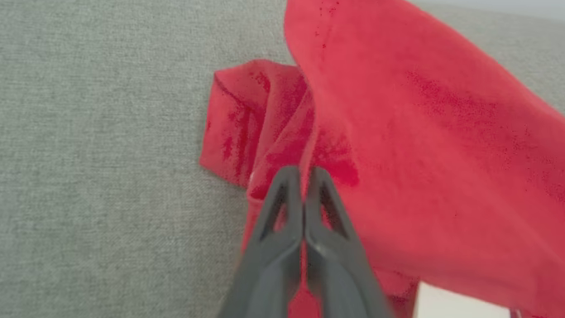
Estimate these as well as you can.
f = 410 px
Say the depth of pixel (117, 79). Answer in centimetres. Around 17.1 centimetres.
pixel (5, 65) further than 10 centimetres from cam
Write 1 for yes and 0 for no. 1
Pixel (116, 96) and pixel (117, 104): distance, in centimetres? That's roughly 0.5 centimetres.
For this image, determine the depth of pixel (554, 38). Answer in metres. Looks like 0.350 metres.
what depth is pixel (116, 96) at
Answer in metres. Around 0.167 metres.
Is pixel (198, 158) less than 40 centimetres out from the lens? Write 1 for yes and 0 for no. 1
